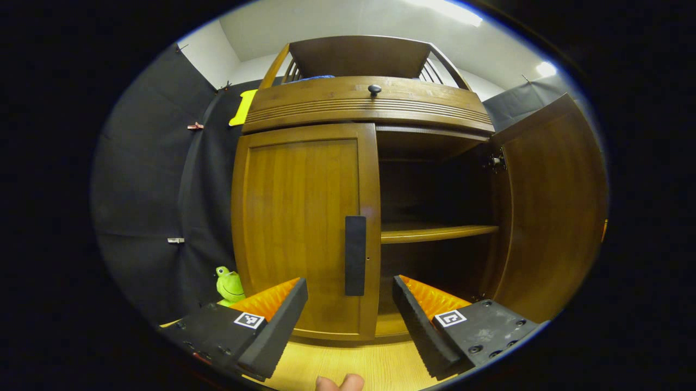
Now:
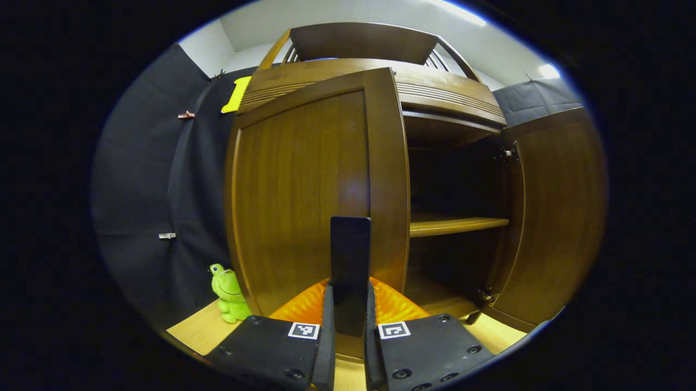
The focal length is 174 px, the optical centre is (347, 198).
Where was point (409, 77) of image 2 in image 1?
[395, 92]
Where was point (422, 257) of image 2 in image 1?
[417, 264]
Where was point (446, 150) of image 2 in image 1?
[441, 160]
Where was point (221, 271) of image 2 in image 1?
[226, 273]
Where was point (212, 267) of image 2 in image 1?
[218, 269]
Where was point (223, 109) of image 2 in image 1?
[230, 122]
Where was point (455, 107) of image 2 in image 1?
[441, 119]
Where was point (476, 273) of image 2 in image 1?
[470, 280]
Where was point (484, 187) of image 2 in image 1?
[475, 195]
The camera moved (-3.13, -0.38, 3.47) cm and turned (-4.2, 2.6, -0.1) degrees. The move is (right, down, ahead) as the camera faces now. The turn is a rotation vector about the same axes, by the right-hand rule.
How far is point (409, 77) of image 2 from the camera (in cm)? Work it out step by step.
In image 1: (395, 92)
Lens distortion: too large to triangulate
Depth by eye: about 25.1 cm
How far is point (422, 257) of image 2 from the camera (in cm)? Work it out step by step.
In image 1: (417, 264)
Lens distortion: too large to triangulate
Depth by eye: about 63.4 cm
